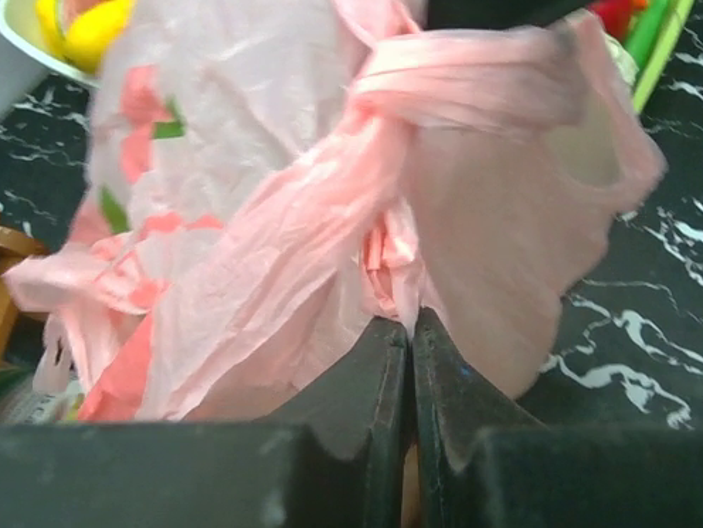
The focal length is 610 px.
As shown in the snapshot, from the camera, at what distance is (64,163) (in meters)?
0.585

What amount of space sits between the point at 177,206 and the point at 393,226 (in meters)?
0.087

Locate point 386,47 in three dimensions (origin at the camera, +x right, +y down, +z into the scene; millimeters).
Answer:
(8, -47, 133)

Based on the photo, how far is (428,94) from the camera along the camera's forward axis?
0.129 m

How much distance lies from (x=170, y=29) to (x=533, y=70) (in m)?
0.139

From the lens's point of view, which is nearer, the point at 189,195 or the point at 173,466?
the point at 173,466

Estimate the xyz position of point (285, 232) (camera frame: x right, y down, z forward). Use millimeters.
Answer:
(-14, -7, 136)

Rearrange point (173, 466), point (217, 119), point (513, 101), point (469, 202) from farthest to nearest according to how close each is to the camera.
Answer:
point (217, 119) → point (469, 202) → point (513, 101) → point (173, 466)

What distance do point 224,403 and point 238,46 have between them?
0.113 meters

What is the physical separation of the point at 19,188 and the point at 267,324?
533 mm

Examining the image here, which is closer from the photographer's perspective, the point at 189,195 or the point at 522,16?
the point at 522,16

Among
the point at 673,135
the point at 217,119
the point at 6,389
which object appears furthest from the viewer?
the point at 673,135

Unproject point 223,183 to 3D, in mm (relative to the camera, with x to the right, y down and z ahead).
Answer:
(-38, -24, 188)

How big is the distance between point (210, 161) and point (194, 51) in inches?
1.62

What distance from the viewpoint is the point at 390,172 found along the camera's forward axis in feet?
0.444

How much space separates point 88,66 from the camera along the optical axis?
0.494 meters

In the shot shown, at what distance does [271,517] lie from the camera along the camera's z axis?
0.109 feet

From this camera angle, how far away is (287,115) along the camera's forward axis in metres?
0.176

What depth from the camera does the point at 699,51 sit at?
499mm

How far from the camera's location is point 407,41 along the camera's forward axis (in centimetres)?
13.3

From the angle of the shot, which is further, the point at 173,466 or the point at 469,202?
the point at 469,202

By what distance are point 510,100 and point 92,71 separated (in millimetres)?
452

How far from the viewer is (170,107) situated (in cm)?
20.9
